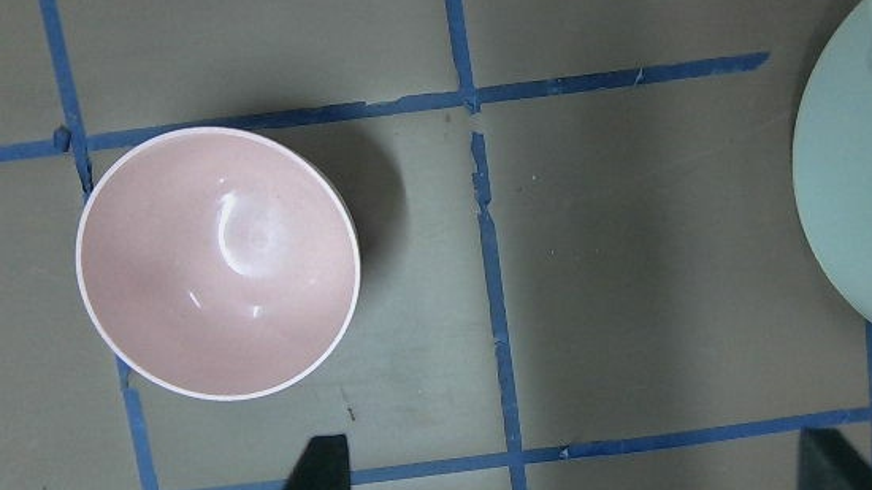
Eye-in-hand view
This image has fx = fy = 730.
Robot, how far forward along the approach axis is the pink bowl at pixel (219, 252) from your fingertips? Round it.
Approx. 0.29 m

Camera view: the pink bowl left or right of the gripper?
Left

